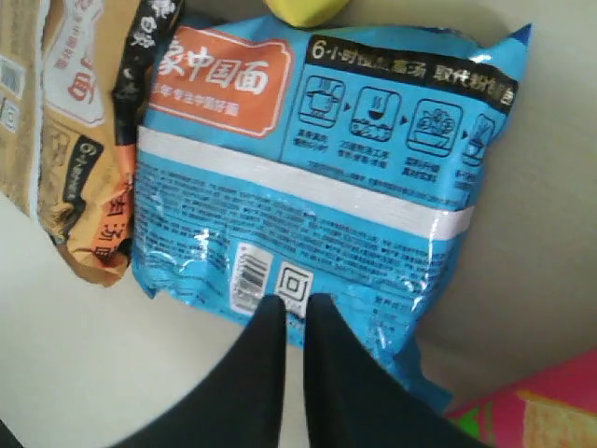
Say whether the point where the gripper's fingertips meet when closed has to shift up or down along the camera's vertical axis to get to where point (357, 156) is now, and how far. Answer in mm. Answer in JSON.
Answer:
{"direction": "up", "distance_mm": 49}

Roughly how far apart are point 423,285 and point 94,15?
17.1 cm

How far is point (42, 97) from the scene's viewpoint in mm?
223

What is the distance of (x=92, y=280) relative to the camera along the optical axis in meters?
0.229

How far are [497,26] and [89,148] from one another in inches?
6.98

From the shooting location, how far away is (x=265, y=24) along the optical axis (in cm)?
17.8

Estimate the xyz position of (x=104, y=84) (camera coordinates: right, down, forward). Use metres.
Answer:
(-0.082, -0.051, 0.198)

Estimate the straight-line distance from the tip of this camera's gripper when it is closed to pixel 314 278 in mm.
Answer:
51

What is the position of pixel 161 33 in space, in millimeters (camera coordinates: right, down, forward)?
(-55, -70, 188)

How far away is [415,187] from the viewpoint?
0.156 metres

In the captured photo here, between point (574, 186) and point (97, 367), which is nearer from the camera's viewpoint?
point (574, 186)

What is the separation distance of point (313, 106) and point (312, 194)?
0.105 feet

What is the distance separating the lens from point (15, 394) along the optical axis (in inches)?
14.64

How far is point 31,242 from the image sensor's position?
335 mm

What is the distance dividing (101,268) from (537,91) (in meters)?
0.206

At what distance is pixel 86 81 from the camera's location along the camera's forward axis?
0.676ft

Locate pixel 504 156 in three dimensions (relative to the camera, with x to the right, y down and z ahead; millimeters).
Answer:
(79, -18, 176)

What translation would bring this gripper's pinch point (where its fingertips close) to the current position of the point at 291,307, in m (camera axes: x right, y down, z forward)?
(-0.001, 0.008, 0.057)

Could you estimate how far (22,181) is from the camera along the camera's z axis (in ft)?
0.824

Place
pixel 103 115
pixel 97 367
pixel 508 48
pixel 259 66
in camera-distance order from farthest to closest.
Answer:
pixel 97 367
pixel 103 115
pixel 259 66
pixel 508 48

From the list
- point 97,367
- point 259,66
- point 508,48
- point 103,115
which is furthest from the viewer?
point 97,367

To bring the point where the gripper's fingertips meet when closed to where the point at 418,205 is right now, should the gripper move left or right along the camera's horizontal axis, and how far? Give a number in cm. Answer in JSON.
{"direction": "right", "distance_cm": 4.2}

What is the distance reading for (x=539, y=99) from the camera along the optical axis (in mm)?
168

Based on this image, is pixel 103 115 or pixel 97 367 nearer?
pixel 103 115

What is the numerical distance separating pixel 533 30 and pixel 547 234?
0.244 feet

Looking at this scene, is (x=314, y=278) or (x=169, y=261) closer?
(x=314, y=278)

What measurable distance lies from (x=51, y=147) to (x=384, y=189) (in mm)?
162
